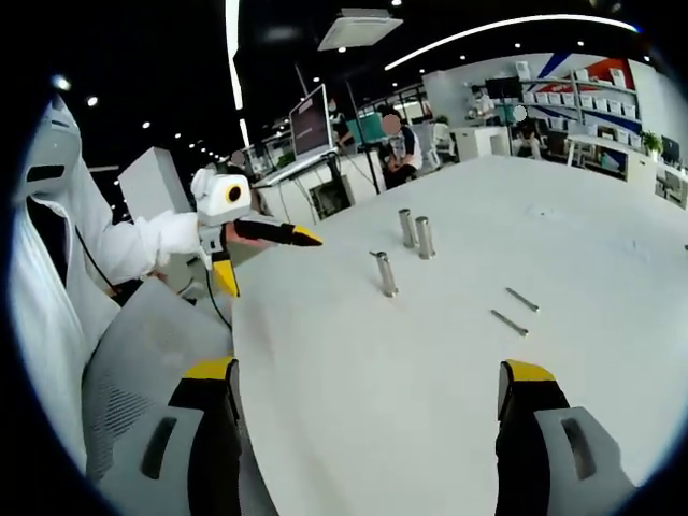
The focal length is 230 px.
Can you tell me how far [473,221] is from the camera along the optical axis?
15.64 inches

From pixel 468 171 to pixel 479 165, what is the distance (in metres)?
0.11

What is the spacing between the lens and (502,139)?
2.78 m

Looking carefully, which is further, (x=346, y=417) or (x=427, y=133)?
(x=427, y=133)

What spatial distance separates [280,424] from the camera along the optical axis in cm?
17.4

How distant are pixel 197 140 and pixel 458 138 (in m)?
5.14

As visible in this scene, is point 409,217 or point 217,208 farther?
point 409,217

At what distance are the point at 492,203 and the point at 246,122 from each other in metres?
5.04

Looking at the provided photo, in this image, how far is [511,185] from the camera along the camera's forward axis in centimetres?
50.8

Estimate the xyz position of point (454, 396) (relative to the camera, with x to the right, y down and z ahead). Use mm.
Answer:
(81, 114, 159)

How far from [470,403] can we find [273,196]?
1921 millimetres

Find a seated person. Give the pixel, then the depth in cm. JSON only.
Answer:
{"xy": [409, 156], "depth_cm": 222.2}

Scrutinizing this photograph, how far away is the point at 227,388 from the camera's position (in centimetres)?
6.9

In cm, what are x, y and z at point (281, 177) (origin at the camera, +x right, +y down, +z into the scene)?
(-23.1, -25.1, 61.3)

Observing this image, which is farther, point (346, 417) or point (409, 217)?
point (409, 217)

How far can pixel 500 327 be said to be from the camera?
0.20 metres

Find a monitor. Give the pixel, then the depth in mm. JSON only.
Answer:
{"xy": [312, 124], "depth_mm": 715}

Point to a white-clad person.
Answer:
(54, 258)

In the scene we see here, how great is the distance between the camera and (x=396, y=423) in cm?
15.5

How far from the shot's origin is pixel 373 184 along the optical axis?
2008mm
